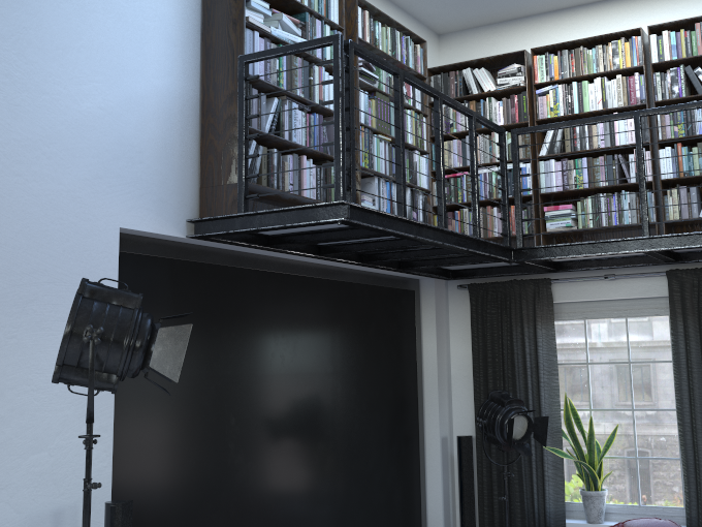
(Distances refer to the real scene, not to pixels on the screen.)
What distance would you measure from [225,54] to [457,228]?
2895 mm

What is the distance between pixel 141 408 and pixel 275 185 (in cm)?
134

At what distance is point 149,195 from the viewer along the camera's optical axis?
453 cm

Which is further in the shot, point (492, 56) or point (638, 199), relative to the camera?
point (492, 56)

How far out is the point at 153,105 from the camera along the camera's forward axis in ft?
15.1

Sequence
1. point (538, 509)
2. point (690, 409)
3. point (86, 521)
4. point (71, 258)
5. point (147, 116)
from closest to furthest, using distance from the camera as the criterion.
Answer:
point (86, 521)
point (71, 258)
point (147, 116)
point (690, 409)
point (538, 509)

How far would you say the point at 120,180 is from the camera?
4.37 m

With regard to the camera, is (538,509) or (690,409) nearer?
(690,409)

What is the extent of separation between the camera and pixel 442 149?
17.5 ft

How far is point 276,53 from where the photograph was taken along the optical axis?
458 centimetres

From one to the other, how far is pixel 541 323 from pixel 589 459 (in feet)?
3.37

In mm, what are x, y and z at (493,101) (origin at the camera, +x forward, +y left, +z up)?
(7115, -1129, 1275)

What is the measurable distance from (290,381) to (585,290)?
8.20 feet

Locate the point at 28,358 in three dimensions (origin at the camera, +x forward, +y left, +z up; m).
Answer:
(3.87, 1.32, -0.38)

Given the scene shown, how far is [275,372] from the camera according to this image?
18.1 ft

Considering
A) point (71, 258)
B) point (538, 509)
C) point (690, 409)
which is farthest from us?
point (538, 509)

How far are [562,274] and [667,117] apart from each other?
1.42m

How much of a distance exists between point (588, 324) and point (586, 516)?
54.4 inches

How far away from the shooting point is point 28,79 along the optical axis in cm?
394

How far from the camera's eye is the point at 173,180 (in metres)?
4.69

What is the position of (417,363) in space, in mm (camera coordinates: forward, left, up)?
(7128, -517, -766)

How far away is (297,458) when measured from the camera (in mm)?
5672

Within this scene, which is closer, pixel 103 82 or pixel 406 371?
pixel 103 82
